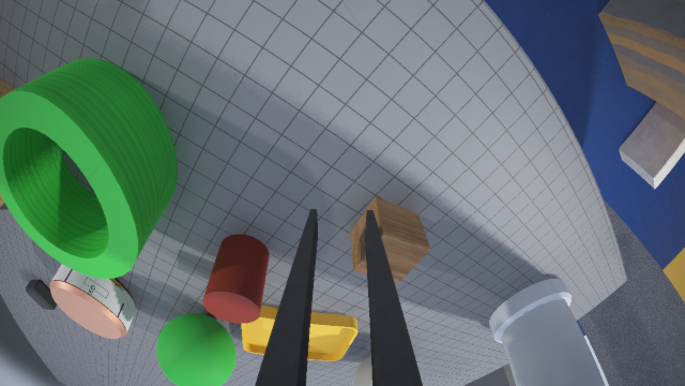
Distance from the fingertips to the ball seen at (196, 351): 0.152m.
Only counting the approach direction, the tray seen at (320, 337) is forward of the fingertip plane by 0.021m.
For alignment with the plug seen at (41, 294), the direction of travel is left.
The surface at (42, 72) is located 0.192m from the end effector's fingertips.
